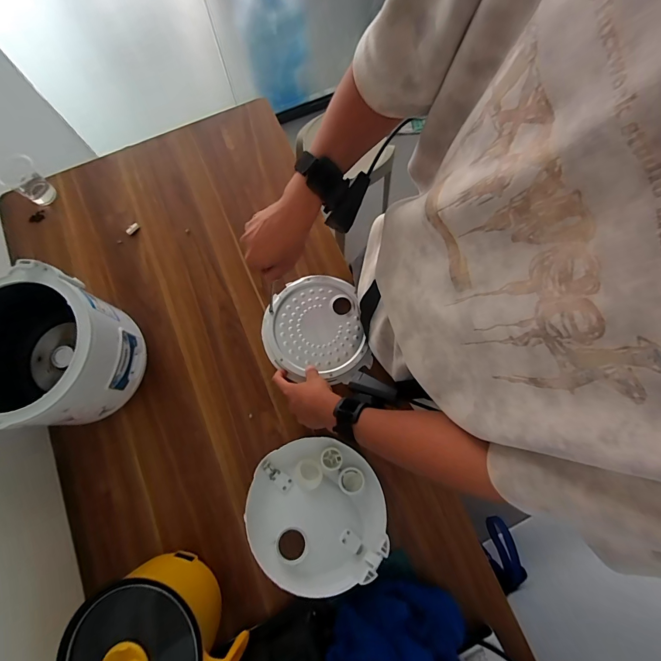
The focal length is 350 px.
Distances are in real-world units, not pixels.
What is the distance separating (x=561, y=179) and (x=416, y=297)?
0.165m

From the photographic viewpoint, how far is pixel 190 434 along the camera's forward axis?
23.23 inches

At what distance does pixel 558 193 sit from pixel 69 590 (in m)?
0.771

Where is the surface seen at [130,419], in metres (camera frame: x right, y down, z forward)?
(-0.348, 0.155, 0.584)

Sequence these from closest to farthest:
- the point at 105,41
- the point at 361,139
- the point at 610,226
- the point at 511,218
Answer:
the point at 610,226, the point at 511,218, the point at 361,139, the point at 105,41

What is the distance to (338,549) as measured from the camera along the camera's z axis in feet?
1.654

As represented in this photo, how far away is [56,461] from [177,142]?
65.4 centimetres

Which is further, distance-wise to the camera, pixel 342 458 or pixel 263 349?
pixel 263 349

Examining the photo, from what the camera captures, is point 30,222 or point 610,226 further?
point 30,222

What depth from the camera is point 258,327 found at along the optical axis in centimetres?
63.8

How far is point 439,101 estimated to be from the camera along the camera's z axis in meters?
0.333

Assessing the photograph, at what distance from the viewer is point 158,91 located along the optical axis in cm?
134.5

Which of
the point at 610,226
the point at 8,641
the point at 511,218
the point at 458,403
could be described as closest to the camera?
the point at 610,226

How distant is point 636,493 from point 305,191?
0.379m

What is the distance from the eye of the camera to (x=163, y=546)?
545mm

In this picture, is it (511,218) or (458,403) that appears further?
(458,403)

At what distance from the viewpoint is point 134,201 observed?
70.6 centimetres

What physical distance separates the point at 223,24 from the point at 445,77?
137.9 centimetres

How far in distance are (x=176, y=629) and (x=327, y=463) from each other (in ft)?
1.037

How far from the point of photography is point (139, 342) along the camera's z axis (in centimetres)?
56.8

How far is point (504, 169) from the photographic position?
0.225 meters

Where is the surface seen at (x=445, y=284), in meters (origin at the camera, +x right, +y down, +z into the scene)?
(0.100, -0.040, 0.313)

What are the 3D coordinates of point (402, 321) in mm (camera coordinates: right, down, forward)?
(74, -9, 369)
